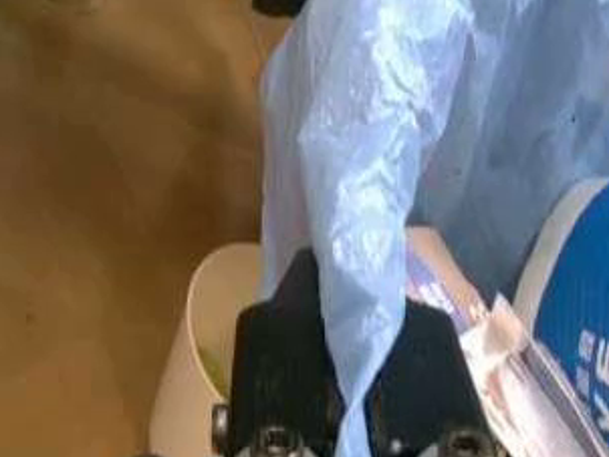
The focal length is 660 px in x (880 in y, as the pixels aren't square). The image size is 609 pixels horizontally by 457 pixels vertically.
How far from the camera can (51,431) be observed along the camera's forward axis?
0.878 metres

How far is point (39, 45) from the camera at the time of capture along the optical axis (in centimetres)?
122.6

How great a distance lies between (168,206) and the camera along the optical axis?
1182mm

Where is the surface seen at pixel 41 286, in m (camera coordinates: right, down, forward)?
(-0.402, 0.068, 0.978)

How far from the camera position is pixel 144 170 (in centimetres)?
119.6

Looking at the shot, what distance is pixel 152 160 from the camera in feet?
3.999

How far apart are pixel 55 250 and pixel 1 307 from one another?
0.388 feet

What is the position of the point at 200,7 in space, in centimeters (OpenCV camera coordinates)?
(-24.0, -38.2, 152.9)

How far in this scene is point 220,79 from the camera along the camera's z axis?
4.701ft

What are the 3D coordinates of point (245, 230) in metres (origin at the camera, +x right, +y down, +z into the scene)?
(-0.113, 0.005, 1.244)

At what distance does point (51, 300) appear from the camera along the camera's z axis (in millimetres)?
975

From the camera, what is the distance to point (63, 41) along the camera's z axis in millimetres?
1259

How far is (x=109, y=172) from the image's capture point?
1.153 meters
